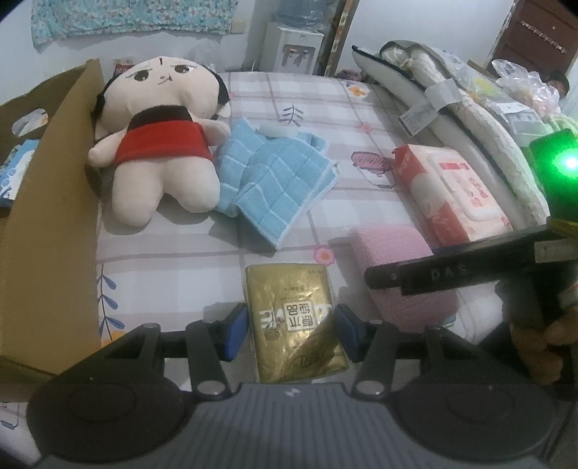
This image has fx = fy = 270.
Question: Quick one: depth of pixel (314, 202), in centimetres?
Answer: 29.2 centimetres.

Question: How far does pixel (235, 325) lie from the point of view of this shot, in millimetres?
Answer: 118 millimetres.

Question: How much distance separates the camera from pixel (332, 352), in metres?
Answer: 0.145 metres.

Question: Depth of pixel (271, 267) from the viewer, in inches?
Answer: 6.5 inches.

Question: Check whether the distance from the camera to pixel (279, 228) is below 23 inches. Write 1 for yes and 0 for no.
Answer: 1

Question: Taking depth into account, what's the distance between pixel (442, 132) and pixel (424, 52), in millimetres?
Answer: 193 millimetres.

